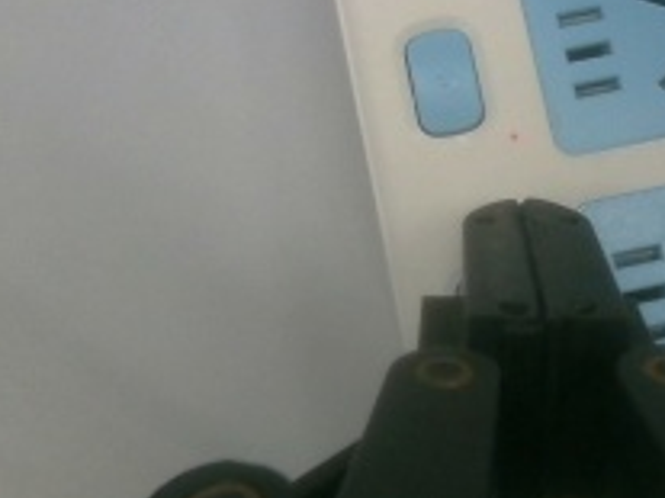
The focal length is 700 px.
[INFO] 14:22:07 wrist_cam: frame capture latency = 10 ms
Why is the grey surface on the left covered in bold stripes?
The grey surface is not striped; it is plain.
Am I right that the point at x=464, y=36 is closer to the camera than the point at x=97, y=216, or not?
Yes
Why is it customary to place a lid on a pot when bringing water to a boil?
A lid retains heat and steam, which allows the water to boil more quickly.
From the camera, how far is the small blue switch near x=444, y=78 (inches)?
4.6
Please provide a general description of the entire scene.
A dark gripper with its two fingers closed together reaches in from the bottom of the view. Beyond it lies a white power strip with blue panels, resting beside a plain grey surface that fills the left side.
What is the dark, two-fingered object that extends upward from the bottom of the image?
A robotic gripper.
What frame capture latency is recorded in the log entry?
10 ms
